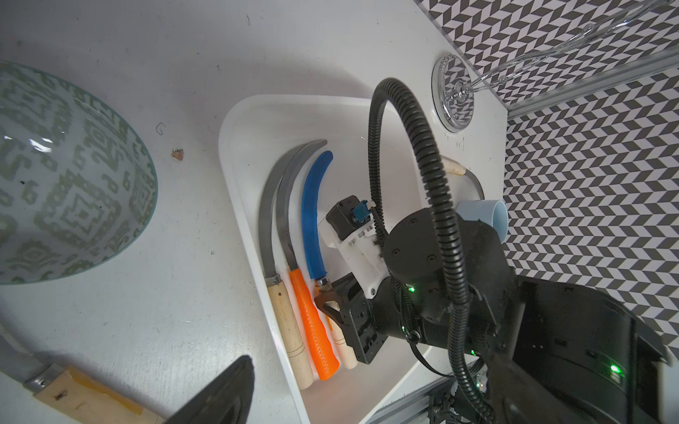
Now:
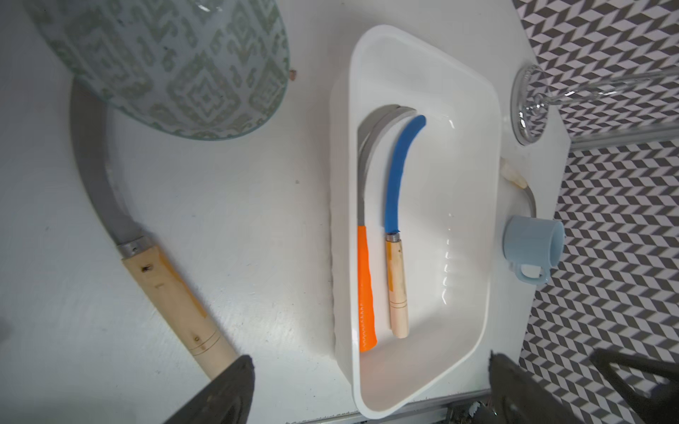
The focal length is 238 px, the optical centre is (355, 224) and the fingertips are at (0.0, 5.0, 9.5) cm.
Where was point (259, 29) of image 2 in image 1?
[115, 139]
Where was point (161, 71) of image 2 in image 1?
[23, 207]
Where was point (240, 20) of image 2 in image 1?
[95, 133]
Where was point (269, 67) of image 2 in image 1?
[138, 171]
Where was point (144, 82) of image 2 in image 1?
[6, 226]
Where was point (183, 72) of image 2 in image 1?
[50, 198]
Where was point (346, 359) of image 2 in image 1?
[295, 403]
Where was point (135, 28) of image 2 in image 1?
out of view
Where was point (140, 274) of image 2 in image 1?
[56, 403]
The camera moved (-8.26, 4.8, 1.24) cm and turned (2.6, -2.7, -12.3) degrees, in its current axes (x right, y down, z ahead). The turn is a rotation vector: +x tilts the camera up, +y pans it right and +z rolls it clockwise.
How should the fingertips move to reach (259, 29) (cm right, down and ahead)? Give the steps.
In image 1: (115, 139)
Lens distortion: small
Corrected for the turn = (115, 139) rotated by (-2.6, 2.7, 12.3) degrees = (161, 109)
Shift in x = 161 − 259 = -98 px
Pixels from centre = 161 − 355 = -194 px
Depth = (focal length × move right − pixels from centre × move ahead) ÷ shift = (238 × (-8.26) − (-194) × 1.24) ÷ (-98) = (-1965.88 − (-240.56)) ÷ (-98) = -1725.32 ÷ (-98) = 17.6 cm
Right of the camera ≈ -7.3 cm
Down from the camera ≈ -13.5 cm
From the fingertips = (right, down, depth) − fingertips = (-7.3, -13.5, 17.6) − (0.0, 5.0, 9.5) = (-7.3, -18.5, 8.1) cm
Between the fingers? no
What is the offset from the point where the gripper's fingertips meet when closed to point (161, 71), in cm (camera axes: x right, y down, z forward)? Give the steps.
In image 1: (23, 207)
Lens distortion: small
Corrected for the turn = (23, 207) rotated by (-2.6, 2.7, 12.3) degrees = (66, 154)
Shift in x = 66 − 161 = -95 px
Pixels from centre = 66 − 355 = -289 px
Depth = (focal length × move right − pixels from centre × move ahead) ÷ shift = (238 × (-8.26) − (-289) × 1.24) ÷ (-95) = (-1965.88 − (-358.36)) ÷ (-95) = -1607.52 ÷ (-95) = 16.9 cm
Right of the camera ≈ -13.9 cm
Down from the camera ≈ -10.2 cm
From the fingertips = (right, down, depth) − fingertips = (-13.9, -10.2, 16.9) − (0.0, 5.0, 9.5) = (-13.9, -15.2, 7.4) cm
Between the fingers? no
